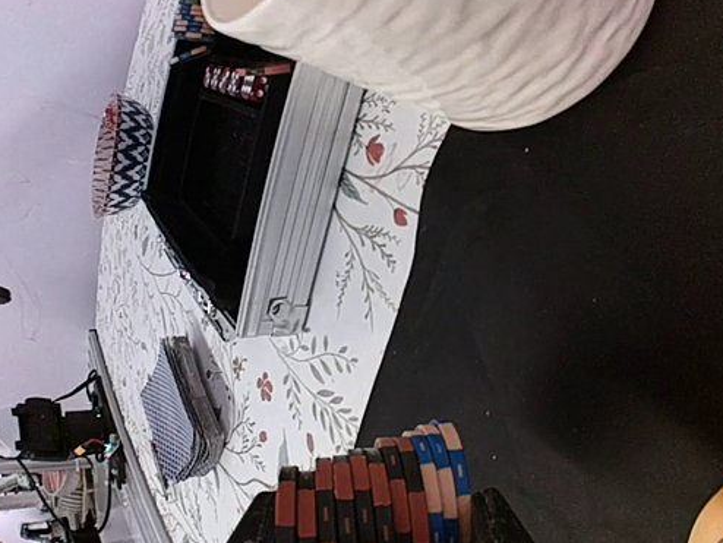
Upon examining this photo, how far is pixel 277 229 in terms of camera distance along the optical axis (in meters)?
0.197

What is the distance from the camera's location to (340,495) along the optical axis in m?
0.080

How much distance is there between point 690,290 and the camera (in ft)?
0.318

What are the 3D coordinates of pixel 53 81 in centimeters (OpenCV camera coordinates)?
(-46.6, -28.2, 61.7)

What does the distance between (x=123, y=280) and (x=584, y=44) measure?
571 mm

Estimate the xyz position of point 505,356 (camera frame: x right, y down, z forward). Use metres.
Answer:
(0.041, 0.025, 0.139)

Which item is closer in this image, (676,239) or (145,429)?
(676,239)

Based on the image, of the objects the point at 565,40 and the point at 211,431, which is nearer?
the point at 565,40

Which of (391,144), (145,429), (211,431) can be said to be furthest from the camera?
(145,429)

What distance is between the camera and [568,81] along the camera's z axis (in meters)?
0.107

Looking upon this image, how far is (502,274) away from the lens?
140 mm

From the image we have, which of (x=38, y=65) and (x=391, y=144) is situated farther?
(x=38, y=65)

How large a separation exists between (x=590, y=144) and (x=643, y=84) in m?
0.021

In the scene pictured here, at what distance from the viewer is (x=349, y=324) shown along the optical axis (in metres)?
0.201

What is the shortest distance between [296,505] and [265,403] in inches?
7.27

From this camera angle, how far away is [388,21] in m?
0.086

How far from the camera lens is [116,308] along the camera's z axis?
58.5 centimetres

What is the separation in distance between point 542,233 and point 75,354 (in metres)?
0.908

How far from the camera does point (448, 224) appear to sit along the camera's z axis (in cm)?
15.8

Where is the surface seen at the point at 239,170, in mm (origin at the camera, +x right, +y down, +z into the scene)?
(-70, -57, 276)

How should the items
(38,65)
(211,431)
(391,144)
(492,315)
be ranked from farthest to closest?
(38,65) > (211,431) > (391,144) > (492,315)

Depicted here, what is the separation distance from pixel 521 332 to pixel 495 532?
71mm

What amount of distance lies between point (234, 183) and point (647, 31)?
0.230 meters
